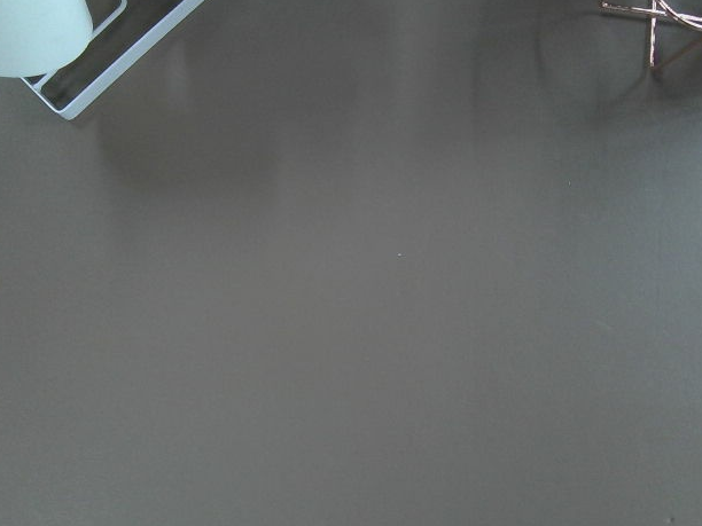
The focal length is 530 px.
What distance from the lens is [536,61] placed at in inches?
15.01

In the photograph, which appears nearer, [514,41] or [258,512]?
[258,512]

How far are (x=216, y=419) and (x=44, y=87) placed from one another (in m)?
0.257

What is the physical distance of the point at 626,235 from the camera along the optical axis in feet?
1.224

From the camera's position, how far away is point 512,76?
380 millimetres

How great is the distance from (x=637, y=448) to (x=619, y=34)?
293 millimetres

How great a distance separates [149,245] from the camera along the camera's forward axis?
14.20 inches

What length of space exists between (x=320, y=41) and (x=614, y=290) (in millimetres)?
269

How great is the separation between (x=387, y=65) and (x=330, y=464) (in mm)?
277

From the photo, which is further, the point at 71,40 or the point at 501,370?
the point at 501,370

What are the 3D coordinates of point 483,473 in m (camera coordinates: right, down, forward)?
(0.088, 0.141, 0.356)

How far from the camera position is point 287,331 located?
0.359 metres

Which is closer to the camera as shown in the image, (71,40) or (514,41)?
(71,40)

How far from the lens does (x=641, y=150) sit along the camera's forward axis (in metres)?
0.378

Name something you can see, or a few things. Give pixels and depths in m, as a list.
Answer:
- pale cup (23,21): 0.257 m

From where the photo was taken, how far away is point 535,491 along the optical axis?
35.6 cm

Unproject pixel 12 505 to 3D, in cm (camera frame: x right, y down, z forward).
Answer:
(-22.0, 15.8, 34.3)

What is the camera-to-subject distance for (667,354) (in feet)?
1.204
